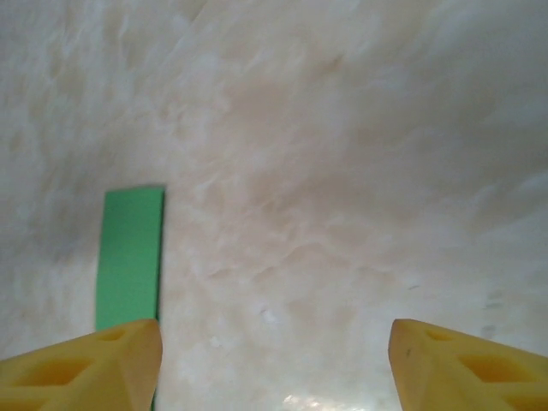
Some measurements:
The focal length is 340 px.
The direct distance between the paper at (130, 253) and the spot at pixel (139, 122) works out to 11.6 centimetres.
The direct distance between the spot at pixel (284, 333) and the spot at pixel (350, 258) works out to 6.2 centimetres.
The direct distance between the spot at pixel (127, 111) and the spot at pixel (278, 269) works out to 21.9 centimetres.
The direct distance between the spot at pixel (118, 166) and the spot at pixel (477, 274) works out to 30.0 centimetres.
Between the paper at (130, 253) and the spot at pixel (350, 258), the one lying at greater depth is the paper at (130, 253).
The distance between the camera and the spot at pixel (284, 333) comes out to 19.9 centimetres.
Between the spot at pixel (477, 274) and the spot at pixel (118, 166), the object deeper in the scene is the spot at pixel (118, 166).
